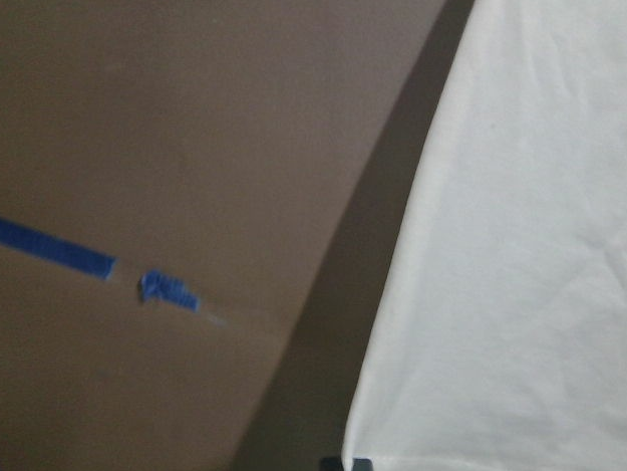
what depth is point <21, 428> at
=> Approx. 19.5 centimeters
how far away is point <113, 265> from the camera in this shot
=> Approx. 19.1 centimeters
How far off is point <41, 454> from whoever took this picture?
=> Approx. 19.6 centimeters
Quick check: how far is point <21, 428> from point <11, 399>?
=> Approx. 1.3 centimeters
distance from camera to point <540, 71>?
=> Approx. 19.4 centimeters
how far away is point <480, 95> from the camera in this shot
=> Approx. 19.3 centimeters
